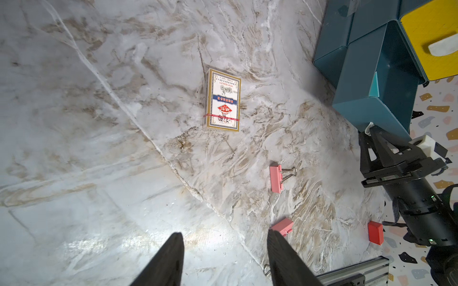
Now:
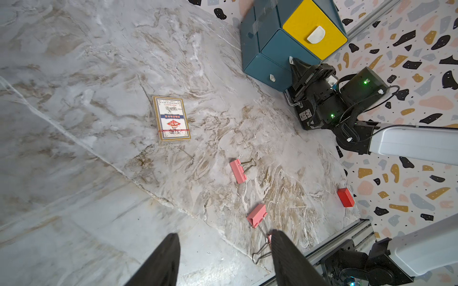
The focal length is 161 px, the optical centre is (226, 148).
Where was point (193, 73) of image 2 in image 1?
[259, 45]
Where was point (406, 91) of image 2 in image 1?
out of view
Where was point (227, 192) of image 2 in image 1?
[258, 198]
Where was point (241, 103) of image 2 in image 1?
[301, 97]
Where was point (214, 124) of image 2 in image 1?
[266, 117]
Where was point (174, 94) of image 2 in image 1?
[232, 69]
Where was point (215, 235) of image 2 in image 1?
[235, 239]
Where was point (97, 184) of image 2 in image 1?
[134, 159]
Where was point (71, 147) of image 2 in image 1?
[114, 112]
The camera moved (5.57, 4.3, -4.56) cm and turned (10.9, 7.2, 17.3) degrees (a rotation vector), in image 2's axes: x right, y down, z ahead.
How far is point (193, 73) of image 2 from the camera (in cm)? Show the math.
In image 1: (259, 45)
Lens distortion: small, but non-square pixels can throw off triangulation
Estimated depth ≈ 39.8 cm
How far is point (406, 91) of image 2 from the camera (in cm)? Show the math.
In image 1: out of view, so can't triangulate
Estimated depth ≈ 57.6 cm
